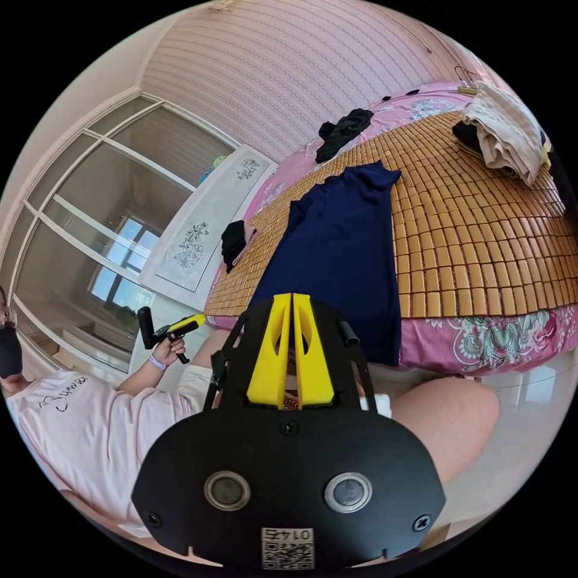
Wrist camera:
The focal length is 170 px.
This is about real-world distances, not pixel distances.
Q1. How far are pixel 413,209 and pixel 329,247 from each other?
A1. ~20.2 centimetres.

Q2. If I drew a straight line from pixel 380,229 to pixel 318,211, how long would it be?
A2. ~24.9 centimetres.

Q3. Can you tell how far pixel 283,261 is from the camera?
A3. ~49.3 centimetres.

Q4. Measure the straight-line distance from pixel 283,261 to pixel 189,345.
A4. ~102.3 centimetres.

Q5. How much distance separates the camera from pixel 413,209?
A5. ~24.3 centimetres.

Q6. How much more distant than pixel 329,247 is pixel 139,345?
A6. ~55.8 centimetres.

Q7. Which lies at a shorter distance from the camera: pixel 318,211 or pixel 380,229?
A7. Pixel 380,229.

